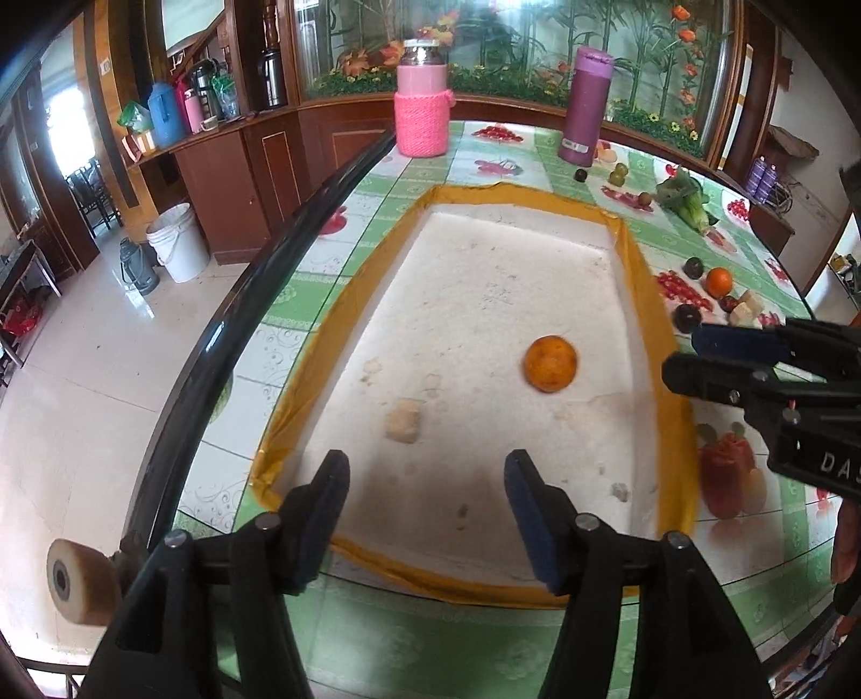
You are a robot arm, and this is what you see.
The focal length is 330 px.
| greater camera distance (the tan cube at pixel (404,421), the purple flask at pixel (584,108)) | purple flask |
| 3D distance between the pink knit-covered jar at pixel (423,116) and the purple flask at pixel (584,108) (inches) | 10.2 |
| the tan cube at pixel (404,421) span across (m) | 0.019 |
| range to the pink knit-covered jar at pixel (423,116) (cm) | 34.6 |
